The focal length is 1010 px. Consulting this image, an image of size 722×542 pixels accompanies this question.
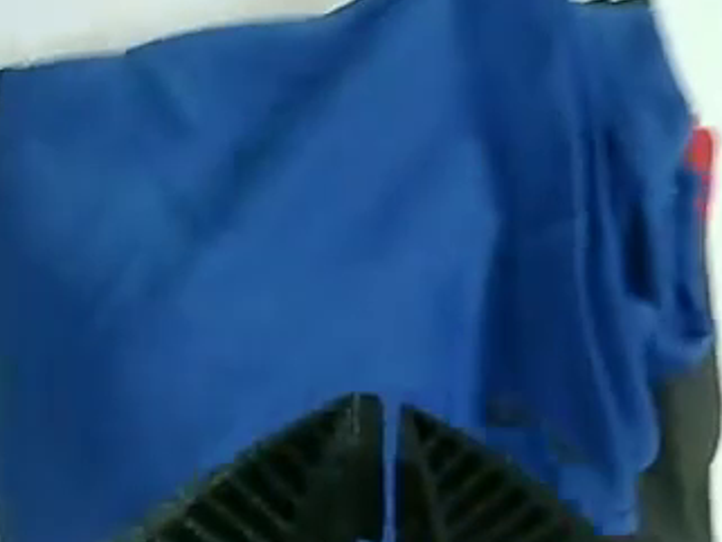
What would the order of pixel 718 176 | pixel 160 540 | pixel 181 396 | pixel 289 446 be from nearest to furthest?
1. pixel 160 540
2. pixel 289 446
3. pixel 181 396
4. pixel 718 176

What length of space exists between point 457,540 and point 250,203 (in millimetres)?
149

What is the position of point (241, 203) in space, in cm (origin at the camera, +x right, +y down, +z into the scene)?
(-2.8, -1.6, 24.4)

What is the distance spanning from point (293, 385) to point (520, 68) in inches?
3.84

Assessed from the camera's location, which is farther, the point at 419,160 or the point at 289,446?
the point at 419,160

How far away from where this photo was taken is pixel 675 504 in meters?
0.27

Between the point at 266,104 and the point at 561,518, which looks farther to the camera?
the point at 266,104

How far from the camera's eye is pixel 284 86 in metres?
0.26

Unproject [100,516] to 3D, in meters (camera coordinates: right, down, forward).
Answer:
(-0.058, 0.055, 0.231)

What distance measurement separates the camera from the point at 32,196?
0.25 meters

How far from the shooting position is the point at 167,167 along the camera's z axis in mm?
252

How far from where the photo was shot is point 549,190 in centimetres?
24.8

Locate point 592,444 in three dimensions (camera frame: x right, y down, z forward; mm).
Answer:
(56, 42, 242)

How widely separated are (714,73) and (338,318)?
6.92 inches

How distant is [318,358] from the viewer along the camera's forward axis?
0.787 ft

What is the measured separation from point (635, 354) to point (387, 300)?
0.202 feet

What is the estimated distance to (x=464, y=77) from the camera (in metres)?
0.26

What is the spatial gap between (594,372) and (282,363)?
74 mm

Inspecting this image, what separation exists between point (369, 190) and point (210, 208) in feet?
0.13

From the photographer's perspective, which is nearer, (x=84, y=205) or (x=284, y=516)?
(x=284, y=516)

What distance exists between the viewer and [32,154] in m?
0.26

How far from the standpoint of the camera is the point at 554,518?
0.11 metres

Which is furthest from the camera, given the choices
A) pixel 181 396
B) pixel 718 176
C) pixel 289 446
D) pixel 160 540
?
pixel 718 176
